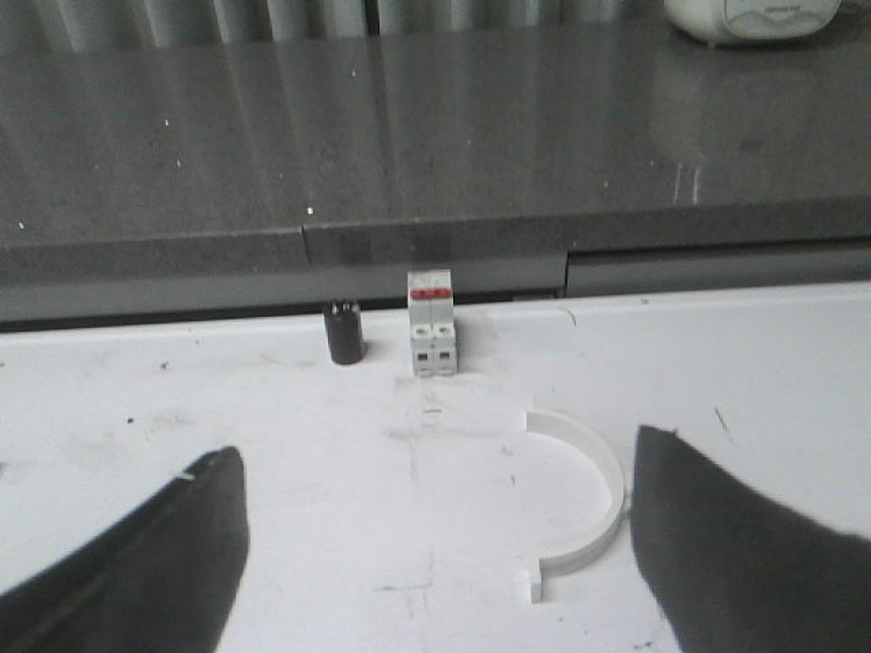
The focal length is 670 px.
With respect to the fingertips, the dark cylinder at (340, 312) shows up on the left side of the frame.
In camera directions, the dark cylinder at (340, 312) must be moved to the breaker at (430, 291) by 7.1 centimetres right, 1.6 centimetres up and 1.7 centimetres back.
